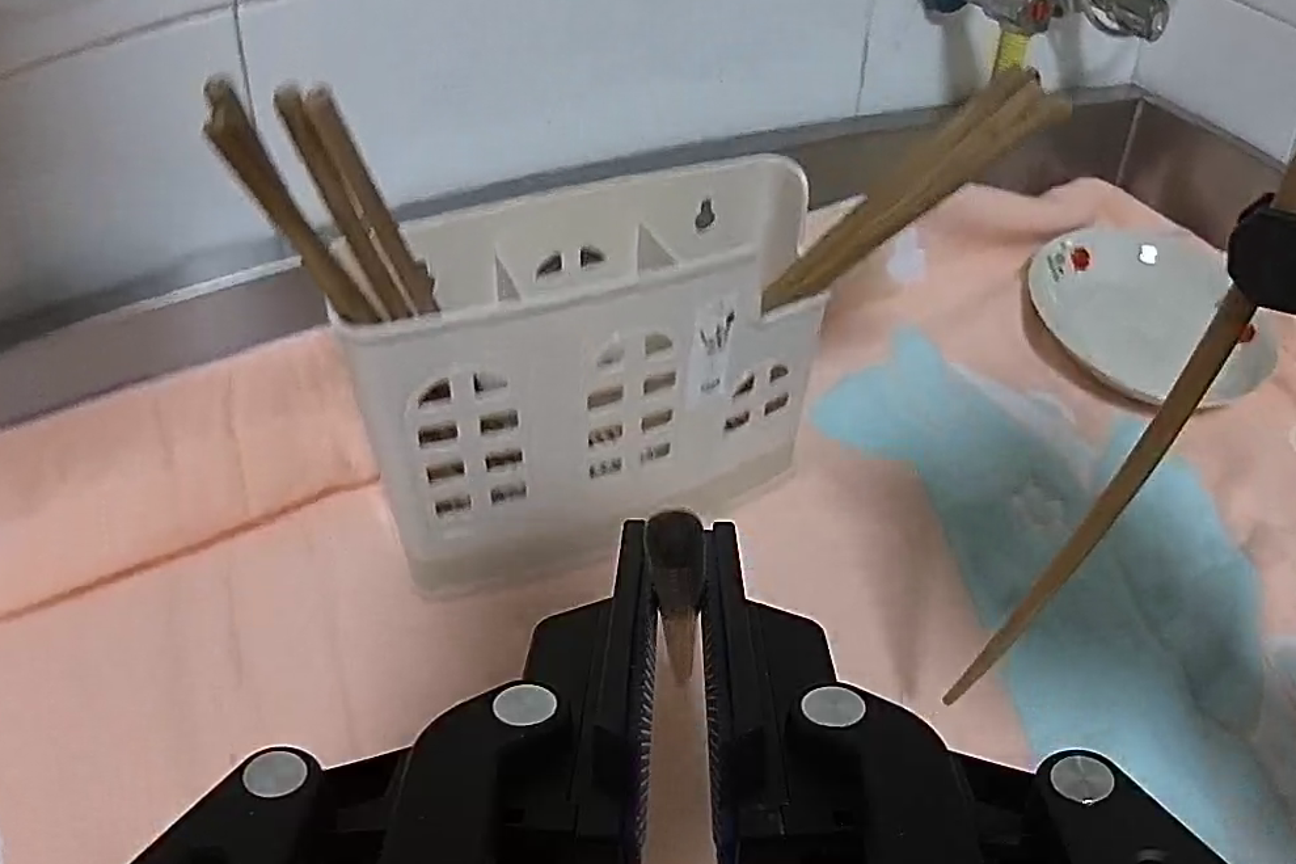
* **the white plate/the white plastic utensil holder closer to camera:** The white plastic utensil holder
